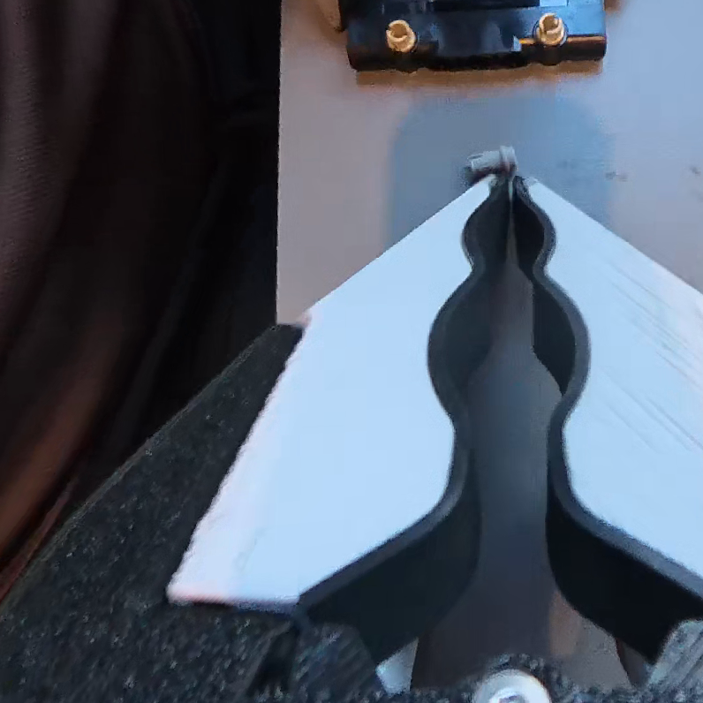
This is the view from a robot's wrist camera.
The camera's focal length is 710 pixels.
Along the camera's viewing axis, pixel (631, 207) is 14 cm out.
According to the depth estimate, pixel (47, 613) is 7 cm from the camera.
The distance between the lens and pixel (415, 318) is 10 cm.
